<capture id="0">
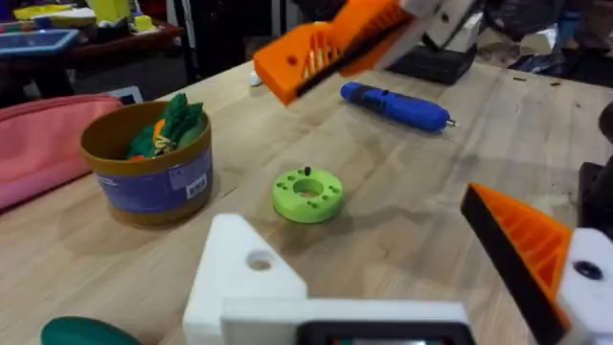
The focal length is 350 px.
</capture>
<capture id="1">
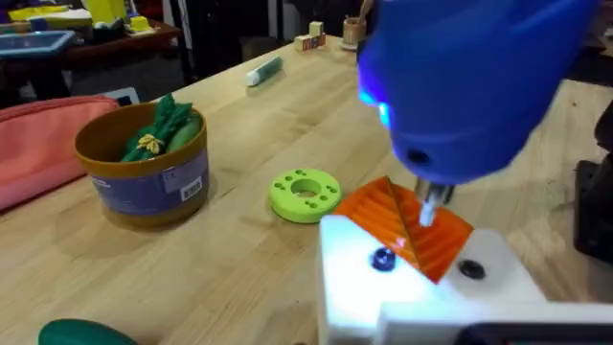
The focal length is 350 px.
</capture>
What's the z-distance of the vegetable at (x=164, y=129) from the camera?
37.2 cm.

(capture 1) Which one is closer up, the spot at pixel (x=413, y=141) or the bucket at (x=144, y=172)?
The spot at pixel (x=413, y=141).

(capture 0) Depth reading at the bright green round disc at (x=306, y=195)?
44.6 cm.

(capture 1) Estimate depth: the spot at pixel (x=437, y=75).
9.3 cm.

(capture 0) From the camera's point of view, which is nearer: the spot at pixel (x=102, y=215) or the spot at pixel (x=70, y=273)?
The spot at pixel (x=70, y=273).

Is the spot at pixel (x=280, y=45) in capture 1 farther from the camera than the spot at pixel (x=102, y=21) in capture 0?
Yes.

